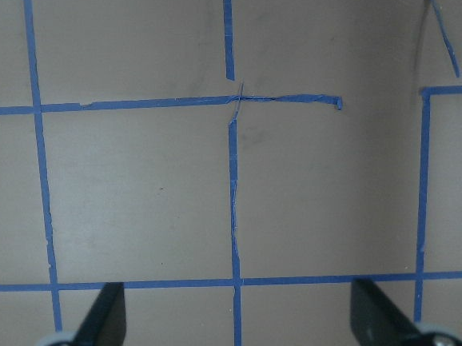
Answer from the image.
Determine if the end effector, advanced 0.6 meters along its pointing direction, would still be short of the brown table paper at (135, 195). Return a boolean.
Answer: false
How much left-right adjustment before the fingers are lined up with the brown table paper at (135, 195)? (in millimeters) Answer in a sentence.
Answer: Measured sideways from the fingers, the position of the brown table paper at (135, 195) is 109 millimeters left.
